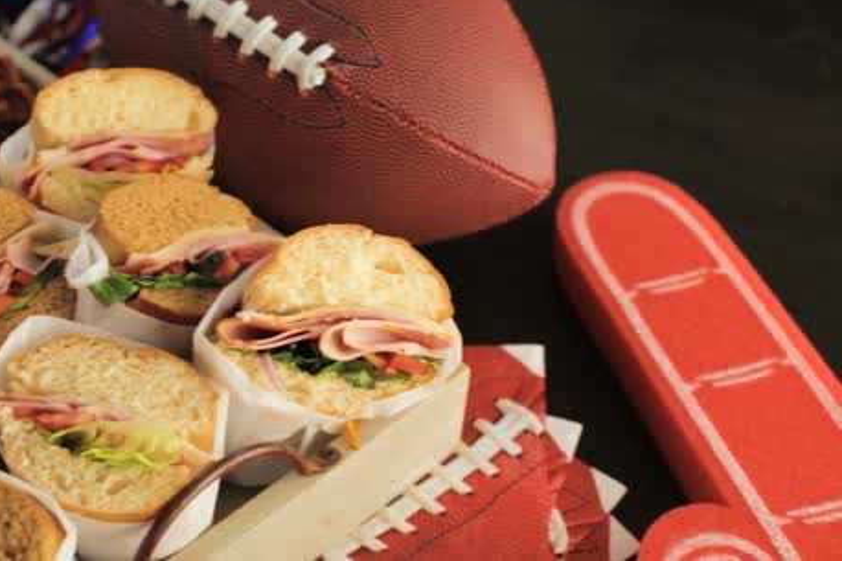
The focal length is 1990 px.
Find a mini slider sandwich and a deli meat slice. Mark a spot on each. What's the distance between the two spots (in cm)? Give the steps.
Mini slider sandwich: pixel (341, 320), depth ≈ 81.0 cm
Deli meat slice: pixel (335, 332), depth ≈ 80.7 cm
Offset in the image plane ≈ 0.5 cm
Depth offset = 81.0 − 80.7 = 0.3 cm
Distance = √(offset in the image plane² + depth offset²) = √(0.5² + 0.3²) = 0.6 cm
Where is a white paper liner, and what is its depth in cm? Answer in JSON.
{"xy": [278, 409], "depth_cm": 80.5}
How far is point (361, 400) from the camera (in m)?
0.817
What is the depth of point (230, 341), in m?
0.807
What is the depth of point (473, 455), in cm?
89.9
